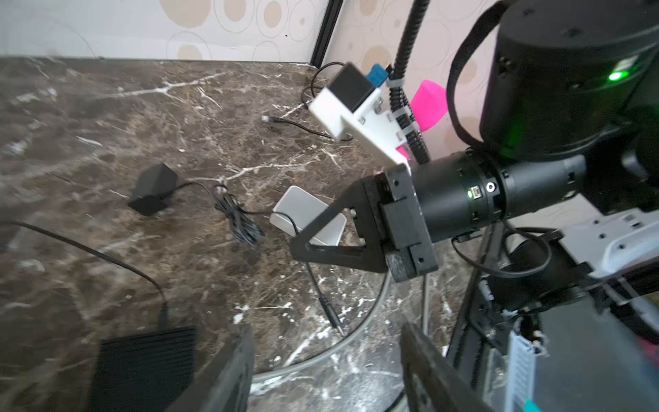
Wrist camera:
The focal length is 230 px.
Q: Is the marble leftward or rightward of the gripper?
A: left
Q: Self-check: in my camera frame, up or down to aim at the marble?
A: up
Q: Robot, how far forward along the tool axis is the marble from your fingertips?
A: 287 millimetres
